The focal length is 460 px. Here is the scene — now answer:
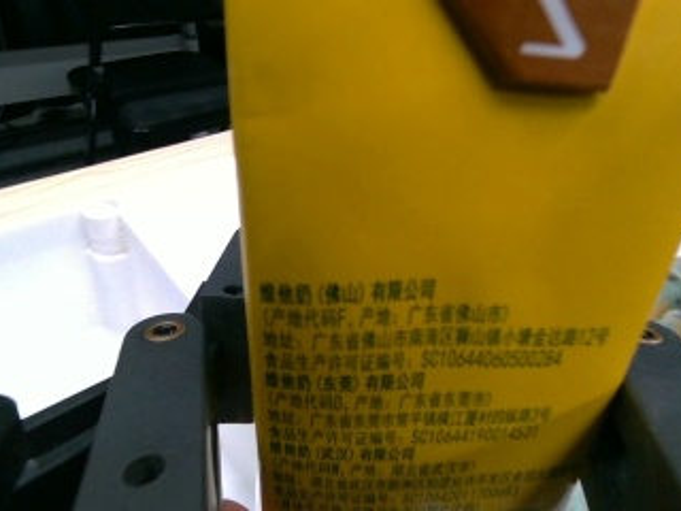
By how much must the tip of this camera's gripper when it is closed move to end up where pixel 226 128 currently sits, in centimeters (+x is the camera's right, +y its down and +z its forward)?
(-29.4, -31.8, 104.2)

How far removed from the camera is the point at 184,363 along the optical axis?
69mm

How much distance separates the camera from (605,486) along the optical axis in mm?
69

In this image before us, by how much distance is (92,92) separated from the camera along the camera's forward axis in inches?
39.77

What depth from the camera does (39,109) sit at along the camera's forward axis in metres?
1.78

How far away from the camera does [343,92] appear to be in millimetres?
45

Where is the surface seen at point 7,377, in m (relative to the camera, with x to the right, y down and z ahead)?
(-0.169, 0.062, 0.234)

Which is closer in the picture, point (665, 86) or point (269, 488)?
point (665, 86)

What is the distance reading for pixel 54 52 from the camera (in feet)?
4.45

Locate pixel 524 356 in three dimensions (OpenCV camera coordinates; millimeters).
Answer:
(24, 13, 60)

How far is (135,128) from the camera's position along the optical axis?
39.80 inches

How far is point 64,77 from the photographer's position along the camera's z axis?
140.1 cm

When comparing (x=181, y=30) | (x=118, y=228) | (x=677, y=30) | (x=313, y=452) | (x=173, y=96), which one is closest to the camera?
(x=677, y=30)

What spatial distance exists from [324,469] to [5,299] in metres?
0.22

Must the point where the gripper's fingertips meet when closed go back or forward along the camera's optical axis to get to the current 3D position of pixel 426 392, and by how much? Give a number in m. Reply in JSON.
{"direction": "back", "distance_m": 0.050}

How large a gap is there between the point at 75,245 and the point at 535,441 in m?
0.23

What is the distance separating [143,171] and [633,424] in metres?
0.45

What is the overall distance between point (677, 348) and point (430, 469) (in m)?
0.04

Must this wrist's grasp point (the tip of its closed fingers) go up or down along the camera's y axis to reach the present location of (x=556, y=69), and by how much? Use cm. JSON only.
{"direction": "up", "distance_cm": 1.9}

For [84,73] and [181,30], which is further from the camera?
[181,30]

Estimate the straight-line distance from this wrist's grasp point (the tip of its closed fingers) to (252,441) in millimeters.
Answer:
105

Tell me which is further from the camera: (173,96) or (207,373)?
(173,96)

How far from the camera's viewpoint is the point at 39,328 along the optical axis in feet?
0.78

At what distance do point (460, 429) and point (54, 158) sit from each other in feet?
6.13

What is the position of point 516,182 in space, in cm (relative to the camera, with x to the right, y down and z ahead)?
(1.9, -0.8, 4.9)

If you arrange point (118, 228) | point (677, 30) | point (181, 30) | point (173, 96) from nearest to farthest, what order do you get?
point (677, 30) < point (118, 228) < point (173, 96) < point (181, 30)

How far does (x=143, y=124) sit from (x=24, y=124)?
1073 millimetres
